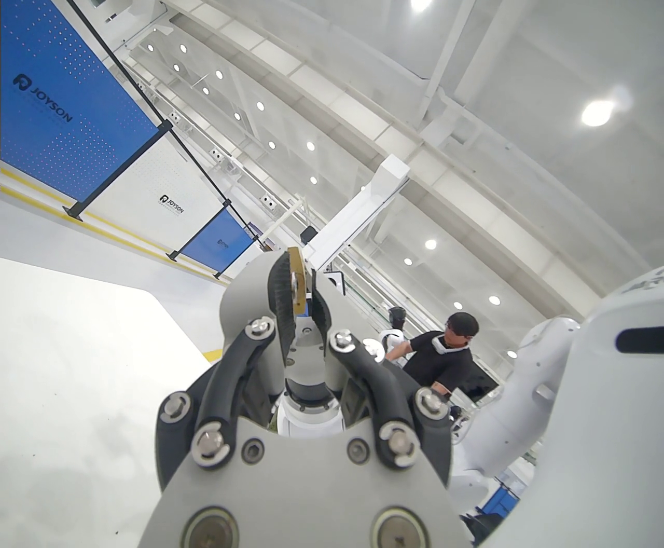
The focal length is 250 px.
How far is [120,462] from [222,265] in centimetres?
441.3

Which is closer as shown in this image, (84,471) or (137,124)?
(84,471)

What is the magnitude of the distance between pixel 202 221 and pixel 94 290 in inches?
120.17

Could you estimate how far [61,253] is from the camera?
4.760 feet

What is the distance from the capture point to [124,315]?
0.516 meters

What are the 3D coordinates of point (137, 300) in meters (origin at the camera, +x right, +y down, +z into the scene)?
(-0.441, 0.059, 0.606)

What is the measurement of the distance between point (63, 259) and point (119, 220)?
1084 millimetres

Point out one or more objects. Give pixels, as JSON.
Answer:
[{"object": "brass-coloured key", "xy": [295, 284]}]

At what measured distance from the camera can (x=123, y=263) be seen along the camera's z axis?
80.46 inches

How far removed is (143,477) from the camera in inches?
11.41

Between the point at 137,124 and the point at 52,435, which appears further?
the point at 137,124

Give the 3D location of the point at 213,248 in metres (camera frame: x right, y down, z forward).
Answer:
(-1.573, -0.447, 3.858)

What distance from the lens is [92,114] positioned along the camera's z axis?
1565 mm

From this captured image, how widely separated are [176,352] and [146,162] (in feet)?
7.464

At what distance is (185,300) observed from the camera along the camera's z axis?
2.564 m

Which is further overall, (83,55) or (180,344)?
(83,55)

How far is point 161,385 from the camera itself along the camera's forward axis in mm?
447

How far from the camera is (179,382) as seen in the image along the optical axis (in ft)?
1.636
